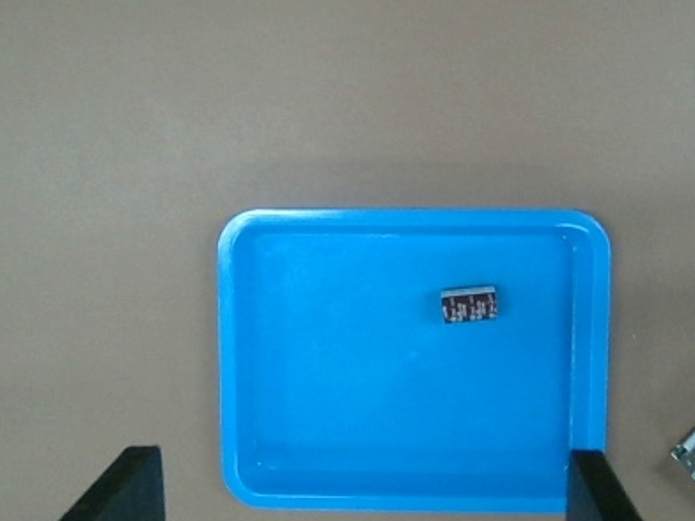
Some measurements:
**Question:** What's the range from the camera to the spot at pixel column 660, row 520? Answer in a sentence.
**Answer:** From the lens, the spot at pixel column 660, row 520 is about 0.616 metres away.

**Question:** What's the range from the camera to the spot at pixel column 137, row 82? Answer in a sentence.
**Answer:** From the lens, the spot at pixel column 137, row 82 is about 0.621 metres away.

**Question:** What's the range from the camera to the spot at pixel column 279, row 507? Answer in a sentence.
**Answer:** From the lens, the spot at pixel column 279, row 507 is about 0.624 metres away.

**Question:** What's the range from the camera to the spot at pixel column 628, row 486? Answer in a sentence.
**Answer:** From the lens, the spot at pixel column 628, row 486 is about 0.616 metres away.

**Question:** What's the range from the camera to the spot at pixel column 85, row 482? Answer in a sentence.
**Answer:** From the lens, the spot at pixel column 85, row 482 is about 0.668 metres away.

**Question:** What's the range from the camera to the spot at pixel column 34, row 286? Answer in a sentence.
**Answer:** From the lens, the spot at pixel column 34, row 286 is about 0.652 metres away.

